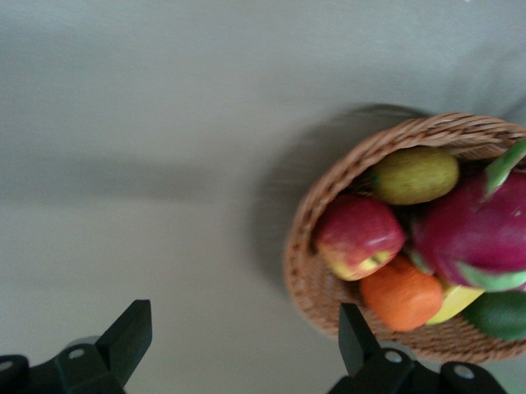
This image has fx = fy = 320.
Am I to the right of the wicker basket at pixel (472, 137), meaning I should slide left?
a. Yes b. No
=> b
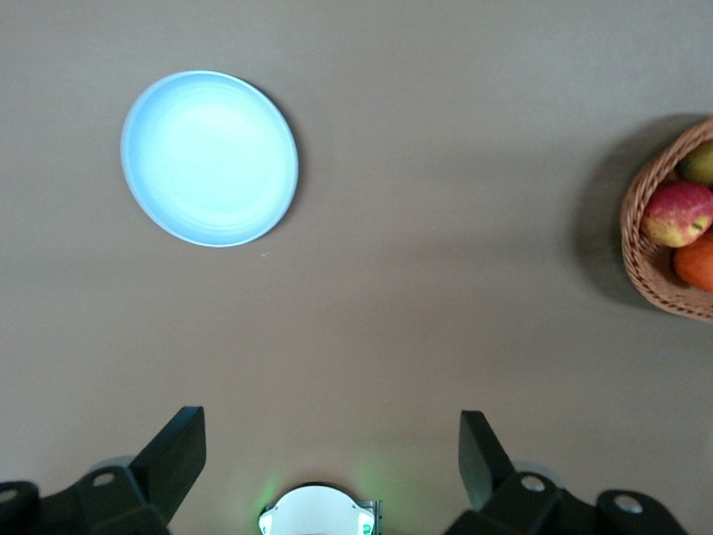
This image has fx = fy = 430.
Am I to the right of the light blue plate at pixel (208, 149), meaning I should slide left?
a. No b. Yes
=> b
